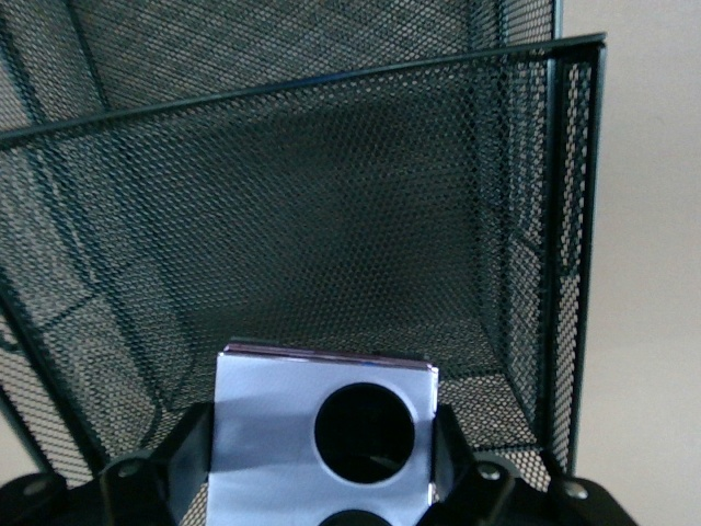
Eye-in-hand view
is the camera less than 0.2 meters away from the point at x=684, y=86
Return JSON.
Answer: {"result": false}
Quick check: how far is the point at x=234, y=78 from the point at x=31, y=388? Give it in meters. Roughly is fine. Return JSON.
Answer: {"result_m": 0.21}
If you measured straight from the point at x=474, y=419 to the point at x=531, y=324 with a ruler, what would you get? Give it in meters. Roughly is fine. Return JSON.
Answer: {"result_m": 0.07}
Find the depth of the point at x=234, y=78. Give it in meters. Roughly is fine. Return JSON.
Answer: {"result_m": 0.27}
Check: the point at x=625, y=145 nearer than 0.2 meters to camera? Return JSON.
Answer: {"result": false}
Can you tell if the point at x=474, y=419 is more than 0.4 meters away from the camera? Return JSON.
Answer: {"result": false}
